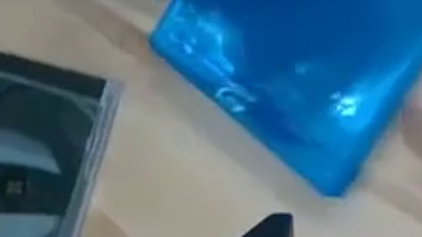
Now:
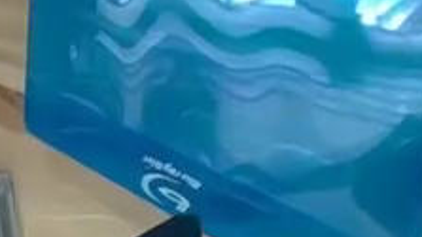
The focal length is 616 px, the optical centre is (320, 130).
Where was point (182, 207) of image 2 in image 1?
[249, 128]
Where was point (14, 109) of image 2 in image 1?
[144, 46]
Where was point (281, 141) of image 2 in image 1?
[324, 105]
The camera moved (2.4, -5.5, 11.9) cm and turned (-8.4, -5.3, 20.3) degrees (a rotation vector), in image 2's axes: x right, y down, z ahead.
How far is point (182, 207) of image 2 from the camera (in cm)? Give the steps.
In image 1: (249, 128)
Lens distortion: small
Corrected for the turn = (249, 128) rotated by (8.4, 5.3, -20.3) degrees = (293, 54)
Parallax in y = 54 - 207 = -153 px
Pixels from centre = 54 - 130 = -76 px
Depth = (focal length × move down - pixels from centre × move ahead) / parallax = (616 × (-5.5) - (-76) × 11.9) / (-153) = (-3388 - (-904.4)) / (-153) = -2483.6 / (-153) = 16.2 cm
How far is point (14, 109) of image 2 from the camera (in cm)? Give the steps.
In image 1: (144, 46)
Lens distortion: small
Corrected for the turn = (144, 46) rotated by (8.4, 5.3, -20.3) degrees = (166, 14)
Parallax in x = 166 - 14 = 152 px
Pixels from centre = 166 - 320 = -154 px
Depth = (focal length × move right - pixels from centre × move ahead) / parallax = (616 × 2.4 - (-154) × 11.9) / 152 = (1478.4 - (-1832.6)) / 152 = 3311 / 152 = 21.8 cm
